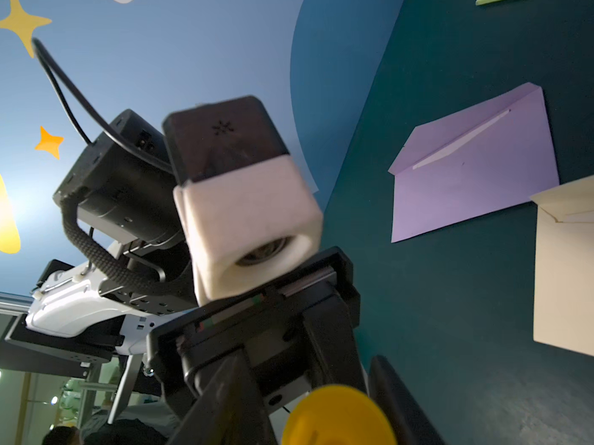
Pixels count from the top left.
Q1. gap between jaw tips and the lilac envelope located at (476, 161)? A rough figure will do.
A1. approximately 34cm

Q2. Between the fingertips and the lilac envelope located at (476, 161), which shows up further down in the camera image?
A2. the fingertips

